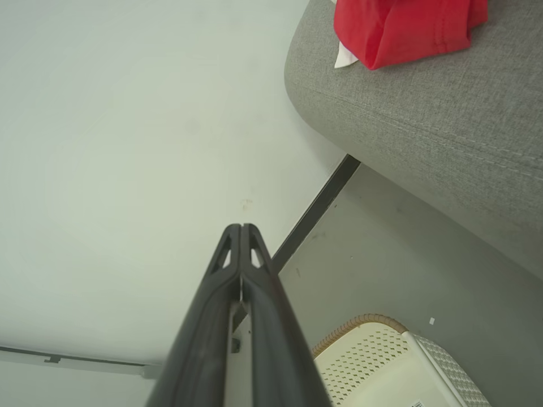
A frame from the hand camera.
- how much farther the spot at pixel column 26, row 214 is than the spot at pixel column 466, row 338: 4 inches
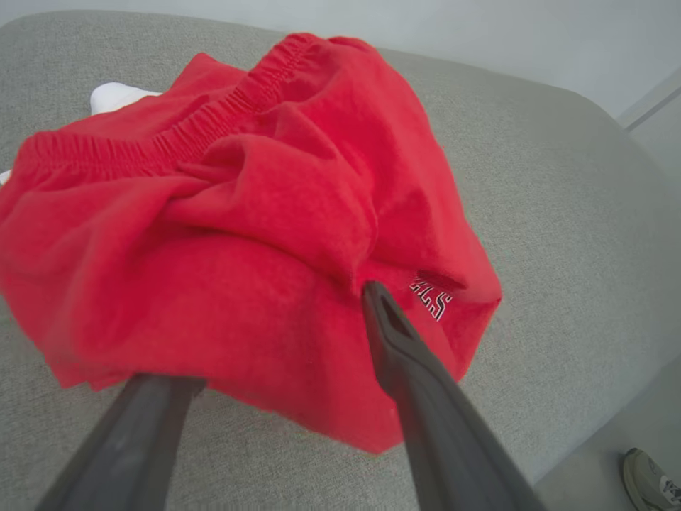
- how much farther the spot at pixel column 599, row 469 is than the spot at pixel column 152, row 18: 17 inches
